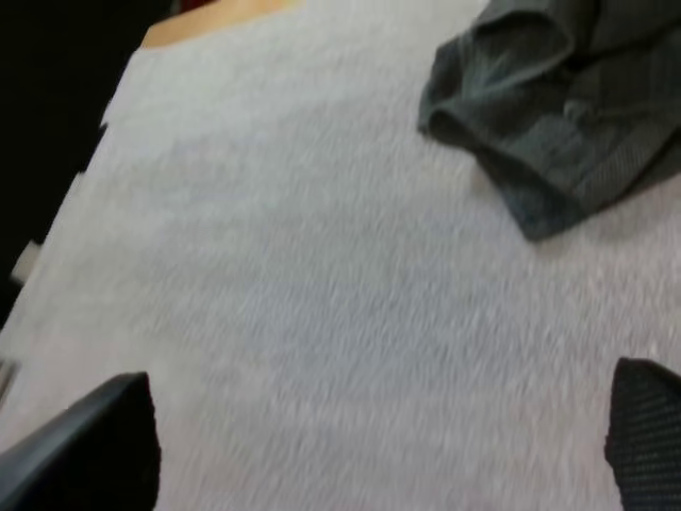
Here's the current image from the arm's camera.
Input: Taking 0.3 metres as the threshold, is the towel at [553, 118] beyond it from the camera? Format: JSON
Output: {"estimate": true}
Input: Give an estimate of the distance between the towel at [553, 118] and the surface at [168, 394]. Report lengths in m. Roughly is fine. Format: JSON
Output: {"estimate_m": 0.36}
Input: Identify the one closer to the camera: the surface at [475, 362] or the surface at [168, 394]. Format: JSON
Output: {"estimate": "surface at [475, 362]"}
